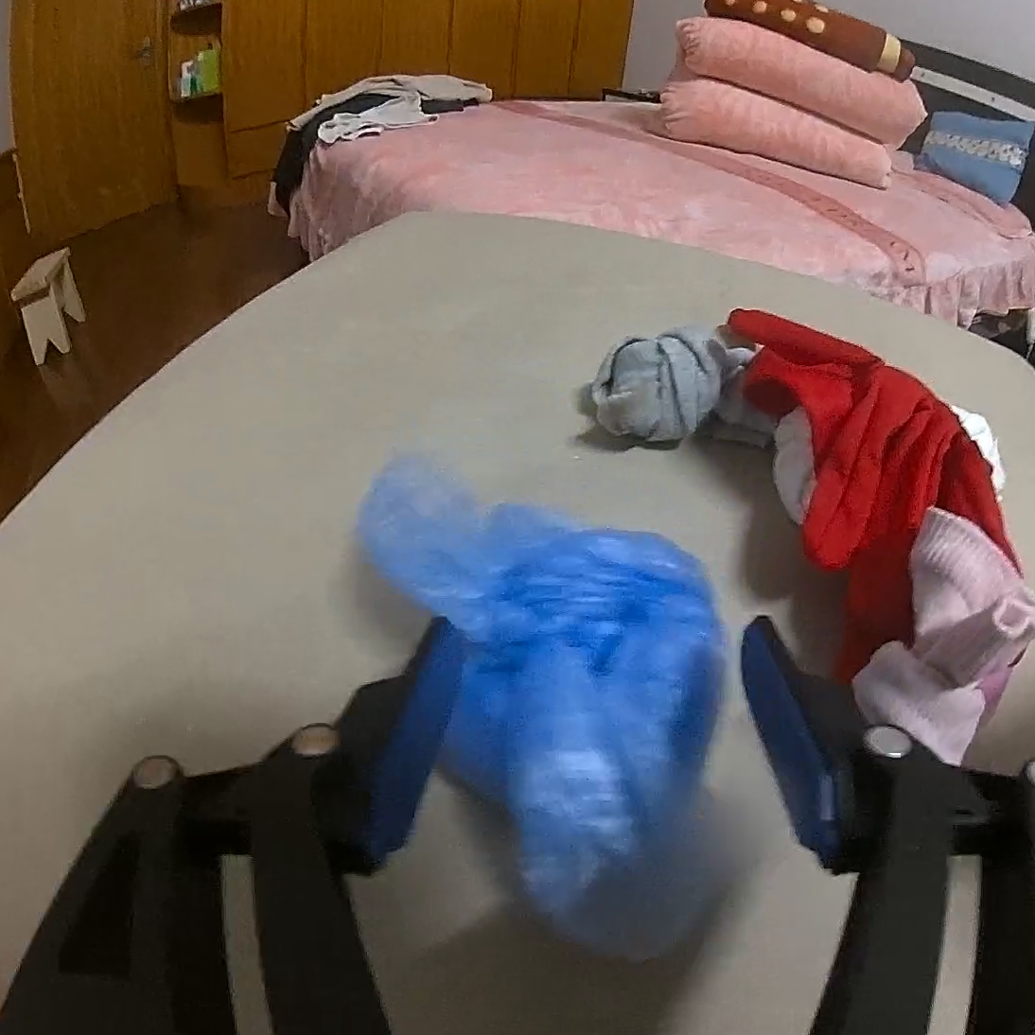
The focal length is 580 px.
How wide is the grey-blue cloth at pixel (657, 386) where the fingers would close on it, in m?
0.048 metres.
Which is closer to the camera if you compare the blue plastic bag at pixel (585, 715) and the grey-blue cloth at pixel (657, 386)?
The blue plastic bag.
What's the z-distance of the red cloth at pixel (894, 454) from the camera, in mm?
168 millimetres.
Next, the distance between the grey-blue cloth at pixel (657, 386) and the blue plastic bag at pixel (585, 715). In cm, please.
14.3 centimetres.
